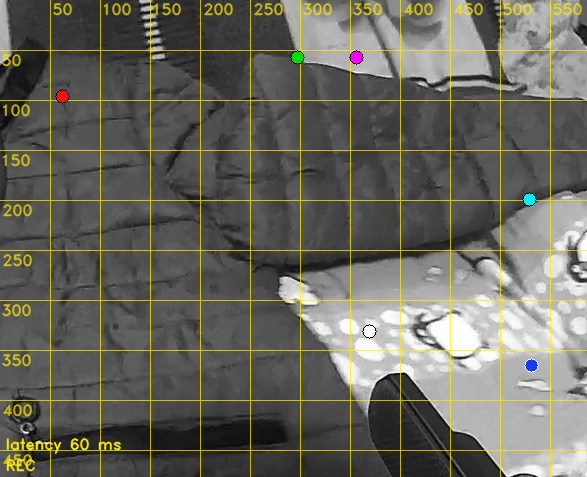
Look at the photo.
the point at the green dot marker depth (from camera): 483 mm.
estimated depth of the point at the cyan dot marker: 393 mm.
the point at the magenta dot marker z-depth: 505 mm.
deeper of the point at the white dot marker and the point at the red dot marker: The point at the red dot marker.
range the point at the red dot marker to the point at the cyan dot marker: 392 mm.
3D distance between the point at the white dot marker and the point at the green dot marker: 287 mm.
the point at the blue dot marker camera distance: 304 mm.
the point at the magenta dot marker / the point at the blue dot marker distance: 341 mm.
